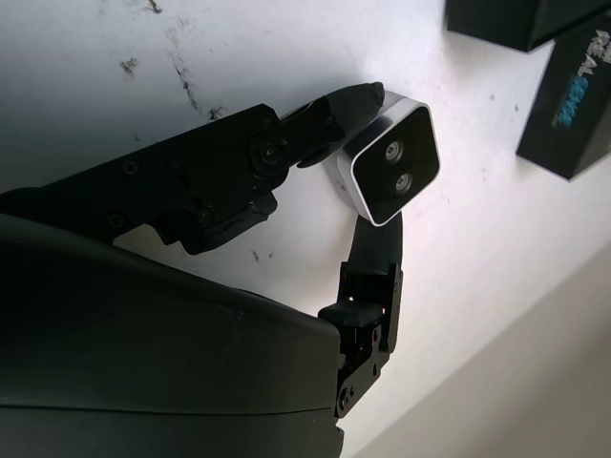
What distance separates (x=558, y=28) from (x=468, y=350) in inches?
19.01

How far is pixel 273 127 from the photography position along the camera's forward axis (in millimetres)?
94

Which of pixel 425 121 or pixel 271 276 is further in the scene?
pixel 271 276

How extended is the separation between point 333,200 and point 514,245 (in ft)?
0.875

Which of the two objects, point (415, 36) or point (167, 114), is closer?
point (167, 114)

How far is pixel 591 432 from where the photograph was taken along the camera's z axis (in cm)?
61.3

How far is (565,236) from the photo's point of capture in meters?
0.453

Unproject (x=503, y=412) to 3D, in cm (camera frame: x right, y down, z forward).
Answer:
(30.1, 29.0, 58.9)

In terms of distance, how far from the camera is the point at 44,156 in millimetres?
105

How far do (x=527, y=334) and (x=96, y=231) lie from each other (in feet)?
2.253

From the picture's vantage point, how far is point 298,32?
0.121m

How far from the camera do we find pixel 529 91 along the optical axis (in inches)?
8.56

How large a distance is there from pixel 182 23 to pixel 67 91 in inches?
1.41

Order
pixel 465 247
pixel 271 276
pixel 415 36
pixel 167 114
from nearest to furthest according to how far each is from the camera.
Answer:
pixel 167 114 < pixel 415 36 < pixel 271 276 < pixel 465 247

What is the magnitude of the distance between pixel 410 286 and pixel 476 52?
169 mm

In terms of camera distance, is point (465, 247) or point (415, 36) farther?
point (465, 247)

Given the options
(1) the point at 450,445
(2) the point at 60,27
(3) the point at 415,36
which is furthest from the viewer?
(1) the point at 450,445

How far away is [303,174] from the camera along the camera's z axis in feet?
0.518

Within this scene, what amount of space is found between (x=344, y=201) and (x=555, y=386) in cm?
64.2

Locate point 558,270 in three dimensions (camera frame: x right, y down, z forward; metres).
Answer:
(0.362, 0.060, 0.548)

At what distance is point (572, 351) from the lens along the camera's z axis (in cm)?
62.7

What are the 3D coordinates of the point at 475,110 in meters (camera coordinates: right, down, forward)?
(0.087, -0.064, 0.199)

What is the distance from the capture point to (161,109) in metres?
0.114
